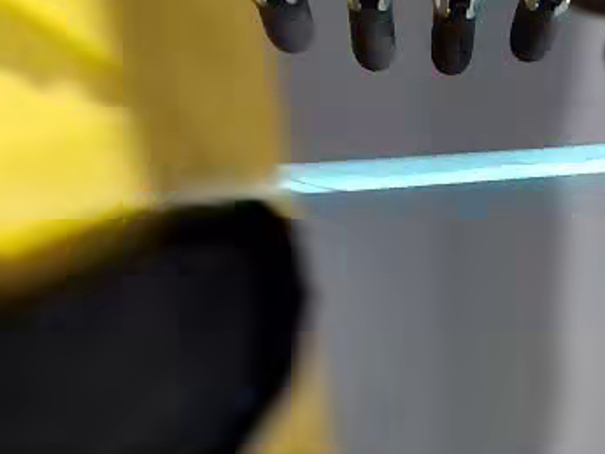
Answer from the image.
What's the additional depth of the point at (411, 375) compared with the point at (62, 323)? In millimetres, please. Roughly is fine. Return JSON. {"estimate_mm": 545}
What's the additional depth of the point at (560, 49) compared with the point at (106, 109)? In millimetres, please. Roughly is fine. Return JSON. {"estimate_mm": 303}
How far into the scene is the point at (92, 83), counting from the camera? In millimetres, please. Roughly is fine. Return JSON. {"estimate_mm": 241}
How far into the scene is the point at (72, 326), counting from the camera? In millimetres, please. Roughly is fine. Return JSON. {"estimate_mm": 212}
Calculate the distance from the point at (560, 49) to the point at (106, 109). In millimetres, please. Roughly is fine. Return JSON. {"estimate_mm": 490}
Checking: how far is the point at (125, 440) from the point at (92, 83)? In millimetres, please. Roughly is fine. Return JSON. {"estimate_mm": 141}
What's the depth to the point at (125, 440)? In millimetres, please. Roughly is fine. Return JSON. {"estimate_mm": 229}
